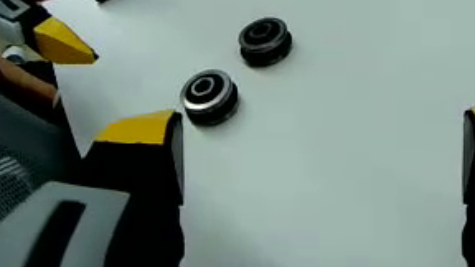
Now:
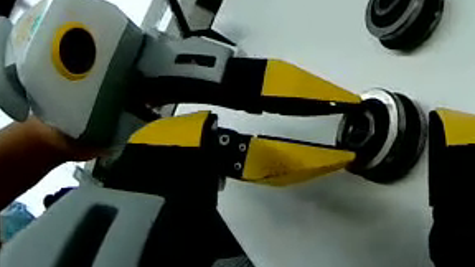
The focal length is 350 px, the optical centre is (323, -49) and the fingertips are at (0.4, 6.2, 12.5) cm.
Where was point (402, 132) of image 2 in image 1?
[222, 101]
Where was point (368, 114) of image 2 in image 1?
[212, 81]
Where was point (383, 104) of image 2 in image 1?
[223, 82]
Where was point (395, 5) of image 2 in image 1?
[261, 36]
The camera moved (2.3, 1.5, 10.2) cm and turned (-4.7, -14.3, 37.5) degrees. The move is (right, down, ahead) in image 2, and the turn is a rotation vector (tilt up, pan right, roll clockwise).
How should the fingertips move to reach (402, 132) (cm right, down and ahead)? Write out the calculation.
Same point in image 1: (222, 101)
Lens distortion: too large to triangulate
Estimated depth ≈ 12.6 cm
Right of the camera ≈ 3.2 cm
Down from the camera ≈ 7.4 cm
From the fingertips = (right, down, depth) - fingertips = (3.2, 7.4, 12.6) - (0.4, 6.2, 12.5) = (2.8, 1.2, 0.1) cm
Is that point where the fingertips would close? maybe
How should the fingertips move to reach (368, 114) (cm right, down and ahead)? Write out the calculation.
Same point in image 1: (212, 81)
Lens distortion: too large to triangulate
Estimated depth ≈ 13.9 cm
Right of the camera ≈ 2.0 cm
Down from the camera ≈ 7.1 cm
From the fingertips = (right, down, depth) - fingertips = (2.0, 7.1, 13.9) - (0.4, 6.2, 12.5) = (1.6, 0.9, 1.4) cm
Is that point where the fingertips would close? maybe
